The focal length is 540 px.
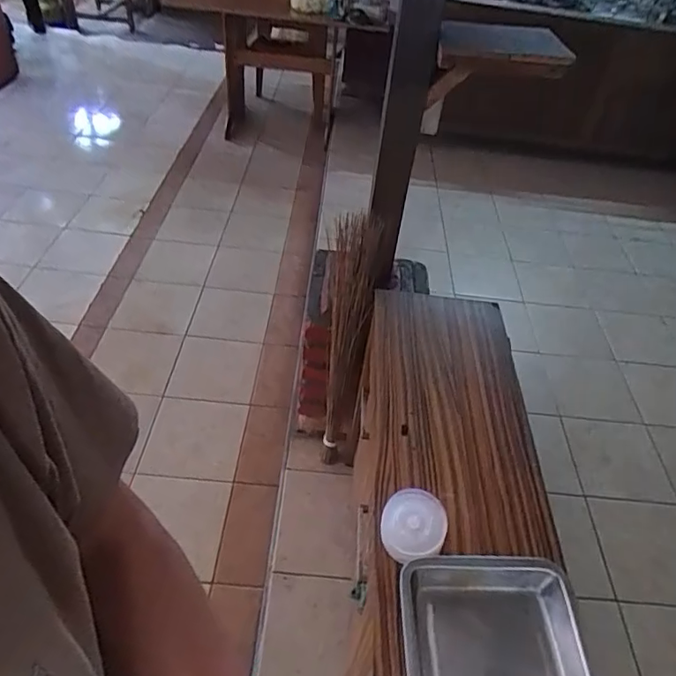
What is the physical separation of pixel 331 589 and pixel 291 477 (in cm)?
34.3

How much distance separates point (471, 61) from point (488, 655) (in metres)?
0.95

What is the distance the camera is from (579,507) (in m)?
1.54

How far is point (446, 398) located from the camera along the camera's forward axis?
3.437 ft

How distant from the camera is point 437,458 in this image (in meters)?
0.96

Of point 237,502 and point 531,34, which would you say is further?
point 237,502

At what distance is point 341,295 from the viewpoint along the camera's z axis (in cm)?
127.4

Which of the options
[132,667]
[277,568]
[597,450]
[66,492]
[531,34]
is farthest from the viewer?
[597,450]

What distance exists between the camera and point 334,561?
1.37 meters

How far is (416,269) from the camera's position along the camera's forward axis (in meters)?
1.57

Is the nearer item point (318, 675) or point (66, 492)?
point (66, 492)

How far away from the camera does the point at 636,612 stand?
4.507 feet

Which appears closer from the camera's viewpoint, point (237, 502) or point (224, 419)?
point (237, 502)

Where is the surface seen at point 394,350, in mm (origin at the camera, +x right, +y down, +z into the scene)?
(116, 27, 1109)

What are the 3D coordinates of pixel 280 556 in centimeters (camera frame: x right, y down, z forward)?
(-14.6, 55.3, 137.9)

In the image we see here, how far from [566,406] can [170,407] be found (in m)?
1.40

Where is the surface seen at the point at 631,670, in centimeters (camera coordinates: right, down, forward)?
(69.4, 78.5, 127.4)

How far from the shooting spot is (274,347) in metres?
2.02

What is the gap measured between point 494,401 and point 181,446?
1176 millimetres

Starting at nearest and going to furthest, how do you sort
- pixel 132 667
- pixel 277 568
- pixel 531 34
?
pixel 132 667
pixel 531 34
pixel 277 568

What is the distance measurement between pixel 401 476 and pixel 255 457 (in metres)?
0.84

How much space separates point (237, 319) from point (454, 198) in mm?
1313

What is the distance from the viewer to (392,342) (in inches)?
44.26
